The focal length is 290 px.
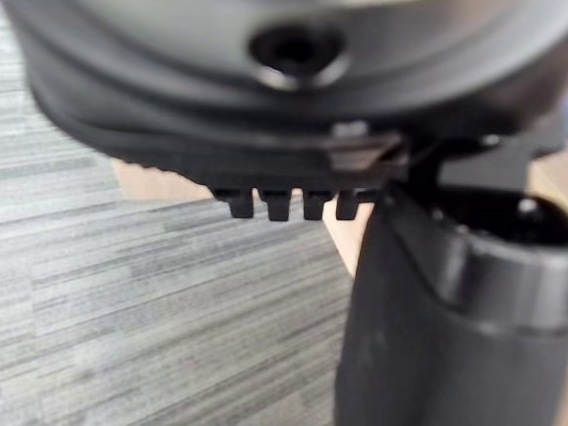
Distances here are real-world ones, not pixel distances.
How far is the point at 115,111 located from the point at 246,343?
569 mm

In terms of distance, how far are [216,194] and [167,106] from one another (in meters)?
0.050

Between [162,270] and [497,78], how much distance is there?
62.3cm

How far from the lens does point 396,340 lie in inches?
2.35

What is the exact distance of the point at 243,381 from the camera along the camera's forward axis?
0.521 metres

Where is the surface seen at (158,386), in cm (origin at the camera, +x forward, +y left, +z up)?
(49.4, 21.1, -29.3)

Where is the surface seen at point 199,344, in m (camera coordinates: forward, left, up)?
(0.537, 0.154, -0.244)

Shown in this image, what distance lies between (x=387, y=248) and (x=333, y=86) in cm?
3.5

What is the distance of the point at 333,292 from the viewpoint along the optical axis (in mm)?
640

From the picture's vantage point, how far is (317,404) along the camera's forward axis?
525 mm

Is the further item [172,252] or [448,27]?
[172,252]

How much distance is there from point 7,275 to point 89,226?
5.80 inches

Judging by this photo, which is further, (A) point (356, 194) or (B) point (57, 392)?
(B) point (57, 392)

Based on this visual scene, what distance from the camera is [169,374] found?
1.659ft

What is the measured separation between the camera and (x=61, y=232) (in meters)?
0.585

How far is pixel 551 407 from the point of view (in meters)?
0.047

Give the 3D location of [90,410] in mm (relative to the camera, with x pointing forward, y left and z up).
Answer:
(462, 304, -312)

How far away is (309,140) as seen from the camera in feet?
0.177

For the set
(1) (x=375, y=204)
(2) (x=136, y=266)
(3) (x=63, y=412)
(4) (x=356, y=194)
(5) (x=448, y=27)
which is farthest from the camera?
(2) (x=136, y=266)

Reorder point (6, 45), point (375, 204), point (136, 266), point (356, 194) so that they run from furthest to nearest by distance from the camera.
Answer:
point (6, 45)
point (136, 266)
point (356, 194)
point (375, 204)

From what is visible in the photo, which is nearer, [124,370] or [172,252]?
[124,370]

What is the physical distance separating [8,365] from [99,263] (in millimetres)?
198

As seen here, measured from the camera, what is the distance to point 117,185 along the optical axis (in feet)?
2.168
